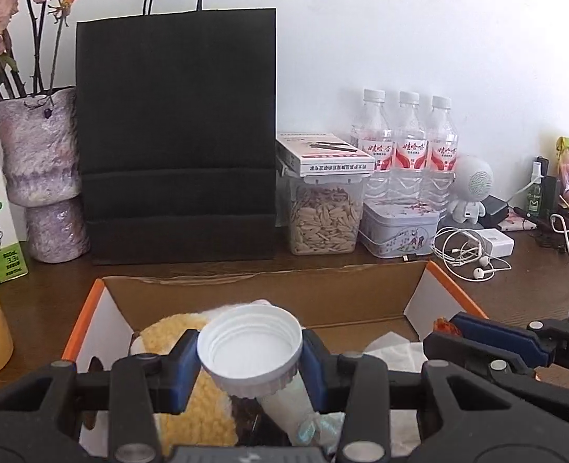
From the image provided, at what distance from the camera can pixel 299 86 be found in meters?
0.56

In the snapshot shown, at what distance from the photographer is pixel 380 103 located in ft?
1.84

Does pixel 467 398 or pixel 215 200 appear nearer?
pixel 467 398

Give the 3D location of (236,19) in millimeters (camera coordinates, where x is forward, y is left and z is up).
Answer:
(410, 51, 251)

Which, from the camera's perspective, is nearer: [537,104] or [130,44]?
[130,44]

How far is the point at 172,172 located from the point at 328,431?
37.2 centimetres

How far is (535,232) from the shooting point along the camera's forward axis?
2.149ft

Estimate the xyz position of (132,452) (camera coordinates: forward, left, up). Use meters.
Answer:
(0.056, 0.026, -0.038)

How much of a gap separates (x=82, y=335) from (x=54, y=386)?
21.3 centimetres

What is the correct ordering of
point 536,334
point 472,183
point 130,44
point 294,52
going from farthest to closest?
1. point 472,183
2. point 294,52
3. point 130,44
4. point 536,334

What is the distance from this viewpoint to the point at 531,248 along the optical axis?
1.942 ft

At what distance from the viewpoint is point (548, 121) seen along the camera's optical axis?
0.66 metres

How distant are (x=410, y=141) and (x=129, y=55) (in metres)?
0.42

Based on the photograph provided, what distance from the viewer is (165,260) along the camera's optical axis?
20.11 inches

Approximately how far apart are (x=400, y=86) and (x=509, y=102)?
247 mm

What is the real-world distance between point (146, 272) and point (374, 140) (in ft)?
1.24

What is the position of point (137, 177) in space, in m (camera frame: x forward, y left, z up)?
(0.465, 0.185, 0.069)

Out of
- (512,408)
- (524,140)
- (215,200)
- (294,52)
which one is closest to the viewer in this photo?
(512,408)

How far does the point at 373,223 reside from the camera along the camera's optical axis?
0.54 metres

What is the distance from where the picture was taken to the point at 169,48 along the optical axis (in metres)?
0.42

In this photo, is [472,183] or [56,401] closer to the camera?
[56,401]

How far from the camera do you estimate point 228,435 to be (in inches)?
8.19

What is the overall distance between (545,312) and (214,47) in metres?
0.53
